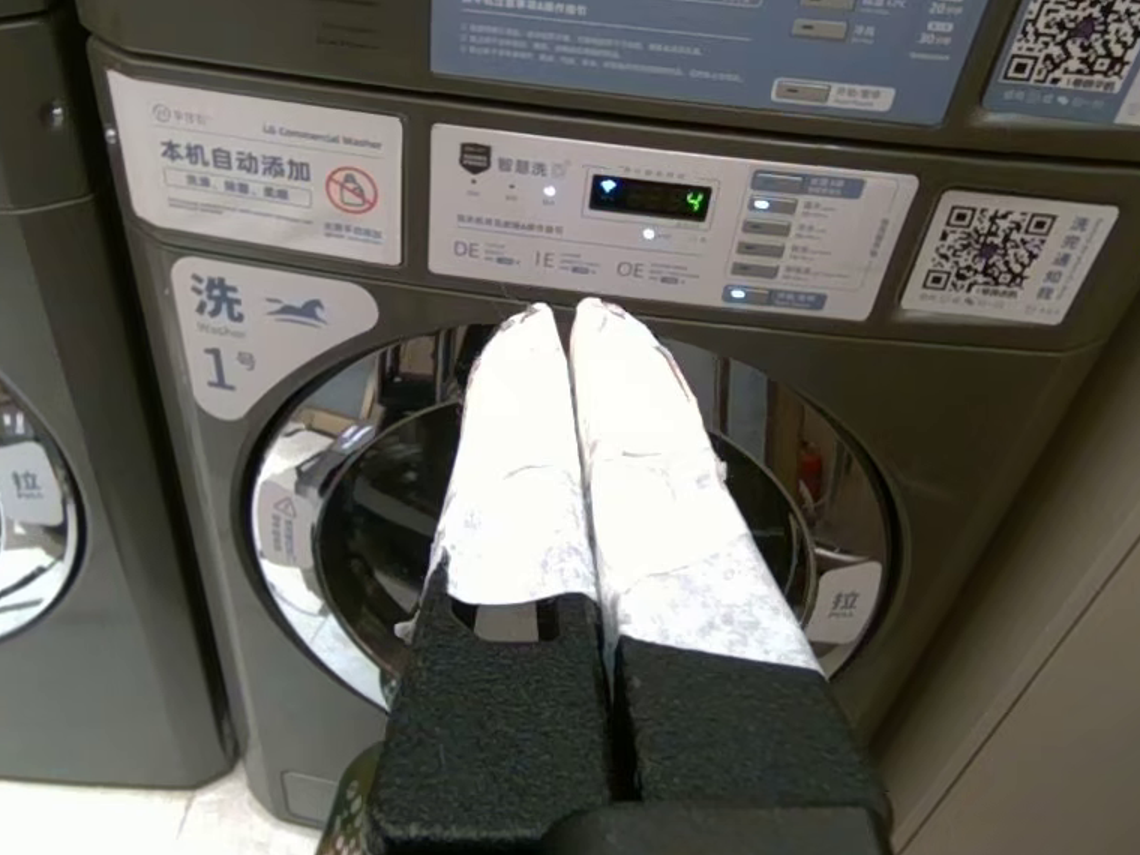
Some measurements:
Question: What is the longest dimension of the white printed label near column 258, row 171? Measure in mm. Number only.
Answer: 184

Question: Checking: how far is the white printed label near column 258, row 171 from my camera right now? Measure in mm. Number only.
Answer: 612

